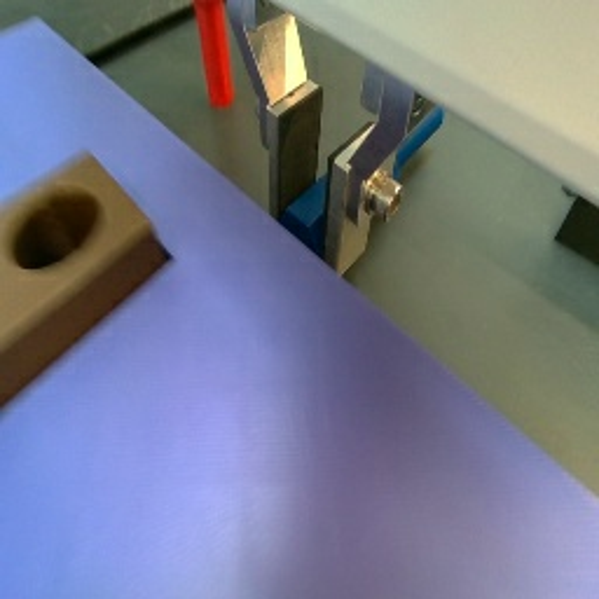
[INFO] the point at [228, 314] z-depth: 3 inches
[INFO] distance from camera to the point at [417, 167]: 7 inches
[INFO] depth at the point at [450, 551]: 2 inches
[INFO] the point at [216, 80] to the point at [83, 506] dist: 8 inches
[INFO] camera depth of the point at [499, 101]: 2 inches
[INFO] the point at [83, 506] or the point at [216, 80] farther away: The point at [216, 80]
